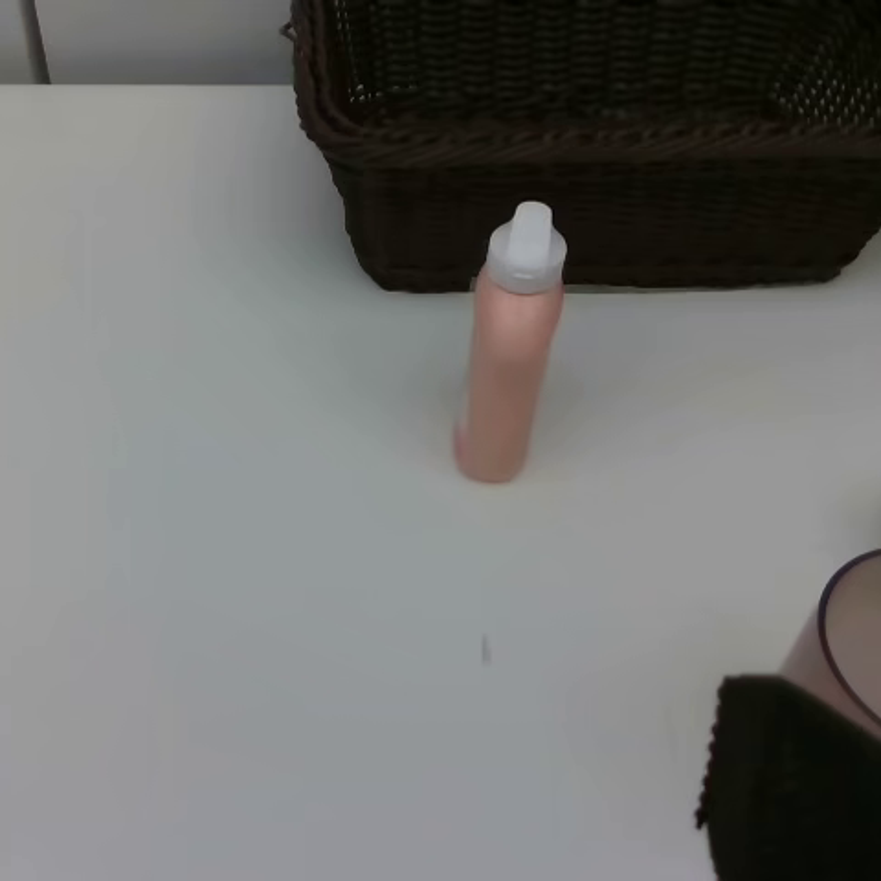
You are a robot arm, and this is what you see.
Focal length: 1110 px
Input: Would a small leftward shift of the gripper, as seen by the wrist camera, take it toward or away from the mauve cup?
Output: away from
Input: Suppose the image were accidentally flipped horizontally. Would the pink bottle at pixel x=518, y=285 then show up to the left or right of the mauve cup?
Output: right
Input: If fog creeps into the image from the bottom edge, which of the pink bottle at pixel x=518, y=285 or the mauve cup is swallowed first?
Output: the mauve cup
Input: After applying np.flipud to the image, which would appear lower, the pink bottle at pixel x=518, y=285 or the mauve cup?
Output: the pink bottle
